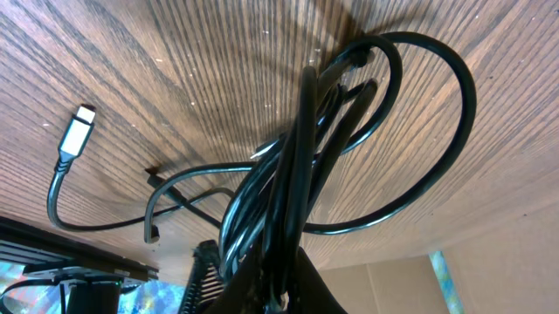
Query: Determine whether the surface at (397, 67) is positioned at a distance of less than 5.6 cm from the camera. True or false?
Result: False.
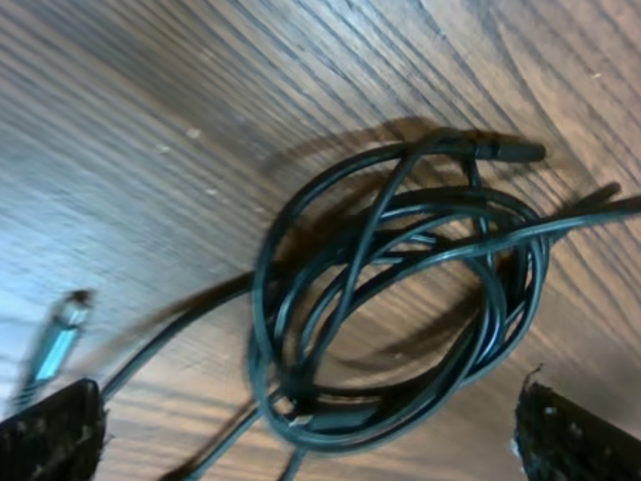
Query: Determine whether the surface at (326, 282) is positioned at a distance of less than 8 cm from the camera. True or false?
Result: False.
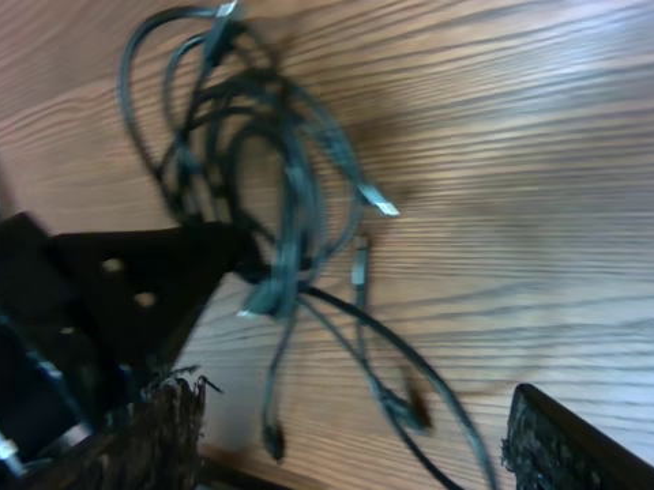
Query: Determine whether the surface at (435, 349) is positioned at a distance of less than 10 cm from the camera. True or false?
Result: False.
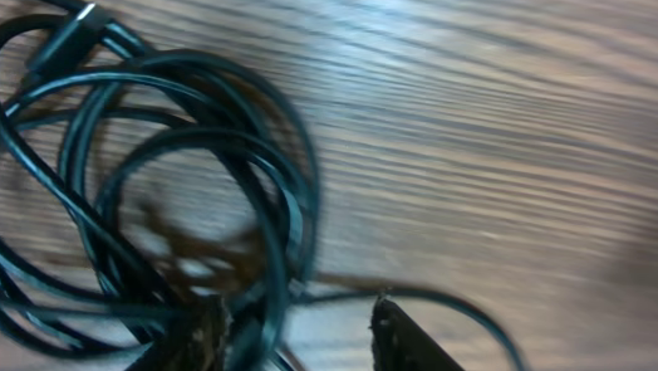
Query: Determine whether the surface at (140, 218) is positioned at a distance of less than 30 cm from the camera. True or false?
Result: True.
